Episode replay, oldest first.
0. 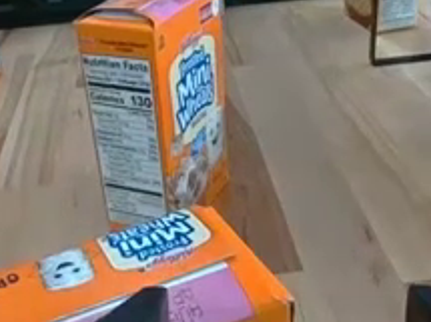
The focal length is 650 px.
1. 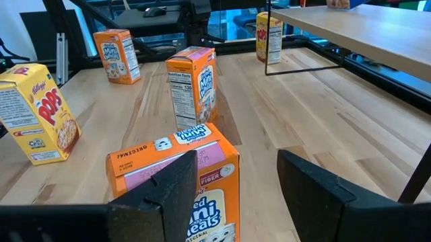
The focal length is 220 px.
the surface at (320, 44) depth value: 0.684 m
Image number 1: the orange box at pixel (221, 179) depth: 0.132 m
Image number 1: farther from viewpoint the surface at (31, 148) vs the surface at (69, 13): The surface at (69, 13)
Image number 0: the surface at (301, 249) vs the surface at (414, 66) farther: The surface at (414, 66)
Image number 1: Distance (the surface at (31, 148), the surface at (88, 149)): 0.067 m
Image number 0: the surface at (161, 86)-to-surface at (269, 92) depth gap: 0.207 m
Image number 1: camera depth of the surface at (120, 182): 0.110 m
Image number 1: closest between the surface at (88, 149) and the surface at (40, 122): The surface at (40, 122)
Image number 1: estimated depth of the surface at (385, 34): 0.245 m
